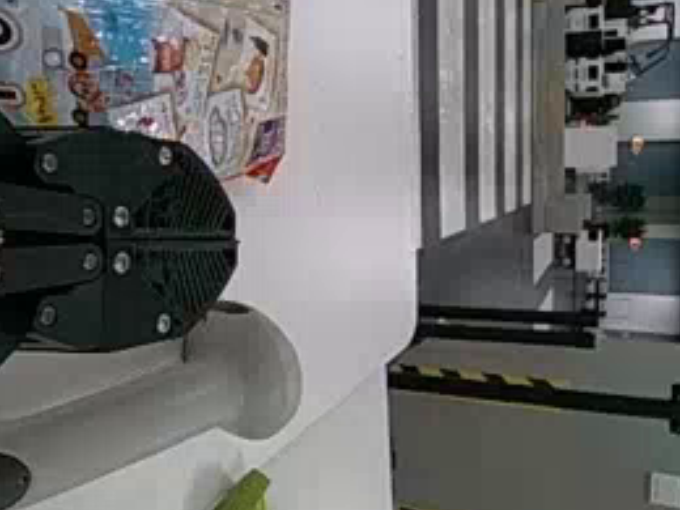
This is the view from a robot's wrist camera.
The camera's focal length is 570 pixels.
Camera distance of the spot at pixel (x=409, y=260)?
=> about 639 mm
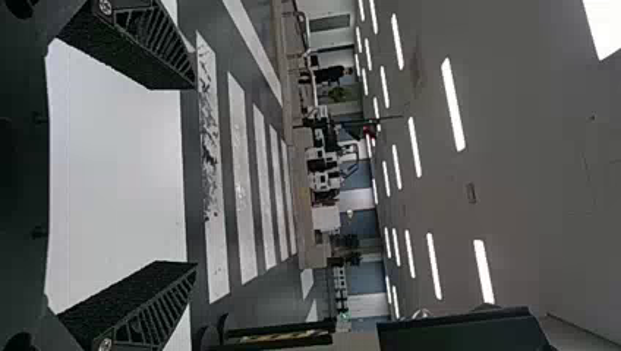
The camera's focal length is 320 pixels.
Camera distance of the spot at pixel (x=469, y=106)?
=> about 3815 mm
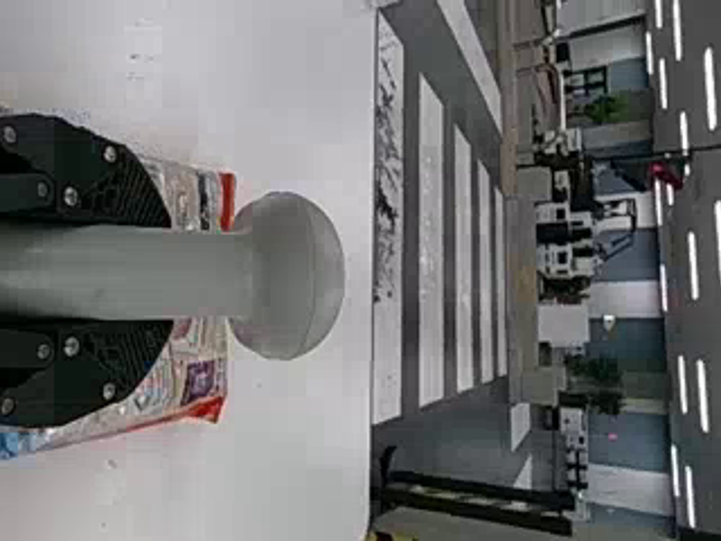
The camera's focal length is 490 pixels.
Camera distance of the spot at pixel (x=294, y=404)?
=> about 458 mm
